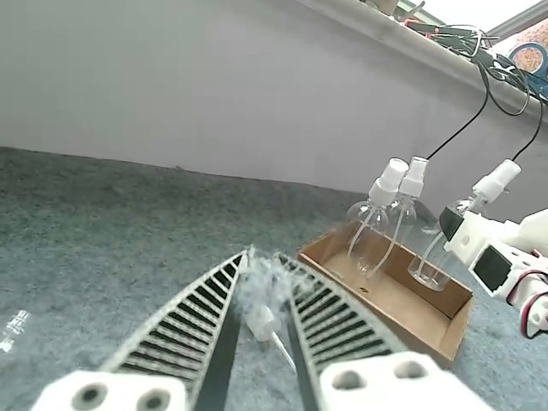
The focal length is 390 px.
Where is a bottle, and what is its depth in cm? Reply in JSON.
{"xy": [364, 252], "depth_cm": 46.1}
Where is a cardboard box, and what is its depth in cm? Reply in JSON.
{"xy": [429, 318], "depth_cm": 41.7}
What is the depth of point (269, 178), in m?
0.576
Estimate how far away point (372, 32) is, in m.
0.483
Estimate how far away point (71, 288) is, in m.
0.277
